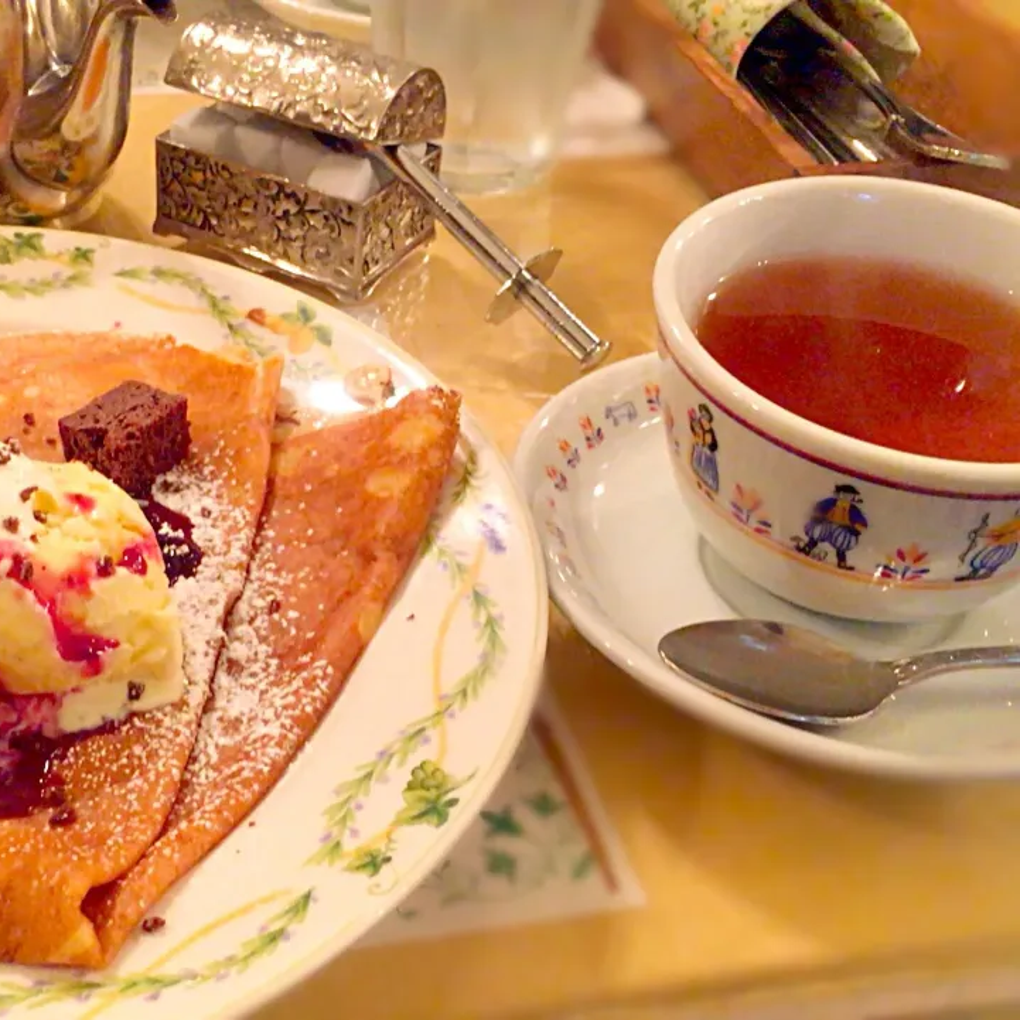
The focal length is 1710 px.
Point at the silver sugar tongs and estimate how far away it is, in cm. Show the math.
Position in the image: (498, 259)
Opposite edges: (365, 146), (603, 358)
Size in pixels = sqrt((603 - 365)^2 + (358 - 146)^2) = 319 px
True size: about 8.8 cm
Distance from the camera = focal length * true size / size in pixels = 1710 * 8.8 / 319 = 47.2 cm
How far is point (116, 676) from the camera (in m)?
0.352
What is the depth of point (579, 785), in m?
0.349
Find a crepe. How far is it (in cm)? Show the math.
Position in the image: (300, 623)
Opposite edges: (109, 954), (432, 389)
Size in pixels = sqrt((432 - 109)^2 + (954 - 389)^2) = 651 px
True size: about 14.1 cm
Distance from the camera = focal length * true size / size in pixels = 1710 * 14.1 / 651 = 37.0 cm
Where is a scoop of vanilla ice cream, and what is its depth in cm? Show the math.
Position in the image: (72, 593)
Opposite edges: (16, 457), (120, 715)
Size in pixels = sqrt((120 - 16)^2 + (715 - 457)^2) = 278 px
True size: about 5.7 cm
Distance from the camera = focal length * true size / size in pixels = 1710 * 5.7 / 278 = 35.1 cm
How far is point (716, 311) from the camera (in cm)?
37.7
